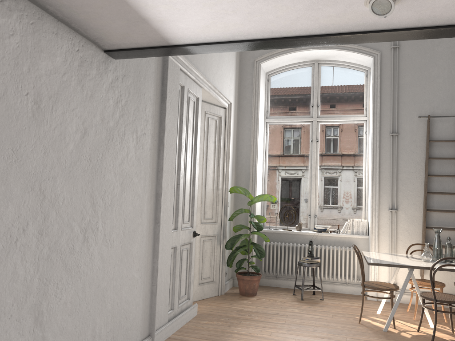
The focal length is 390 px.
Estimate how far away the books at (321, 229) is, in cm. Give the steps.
Edge pixels: (314, 229), (328, 229)
True span: about 24.4 cm
Span in pixels = 328 - 314 = 14 px
Depth = focal length * true span / span in pixels = 390 * 24.4 / 14 = 679.7 cm
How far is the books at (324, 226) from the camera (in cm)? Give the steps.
Edge pixels: (314, 226), (331, 227)
True span: about 28.1 cm
Span in pixels = sqrt((331 - 314)^2 + (227 - 226)^2) = 17 px
Depth = focal length * true span / span in pixels = 390 * 28.1 / 17 = 644.6 cm
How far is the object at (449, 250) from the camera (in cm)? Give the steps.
Edge pixels: (449, 236), (449, 261)
True span: about 30.4 cm
Span in pixels = 261 - 236 = 25 px
Depth = focal length * true span / span in pixels = 390 * 30.4 / 25 = 474.2 cm
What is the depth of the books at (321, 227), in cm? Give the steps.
Edge pixels: (314, 227), (329, 227)
True span: about 24.1 cm
Span in pixels = 329 - 314 = 15 px
Depth = focal length * true span / span in pixels = 390 * 24.1 / 15 = 626.6 cm
